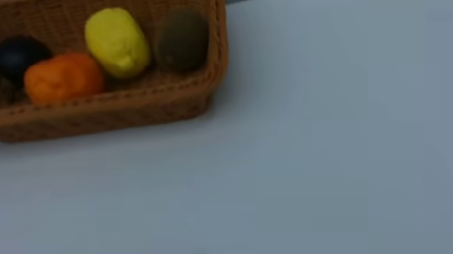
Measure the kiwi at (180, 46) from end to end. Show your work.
Real size ~ 6.6 cm
Opposite edges: (178, 71), (184, 8)
Size in pixels = sqrt((184 - 178)**2 + (71 - 8)**2) = 63 px
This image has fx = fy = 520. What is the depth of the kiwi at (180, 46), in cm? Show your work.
Distance from the camera = focal length * real size / size in pixels = 520 * 6.6 / 63 = 54.5 cm
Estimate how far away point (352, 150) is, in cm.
49.4
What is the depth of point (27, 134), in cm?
53.5
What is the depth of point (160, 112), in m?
0.522
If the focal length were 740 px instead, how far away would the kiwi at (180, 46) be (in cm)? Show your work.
Distance from the camera = focal length * real size / size in pixels = 740 * 6.6 / 63 = 77.5 cm
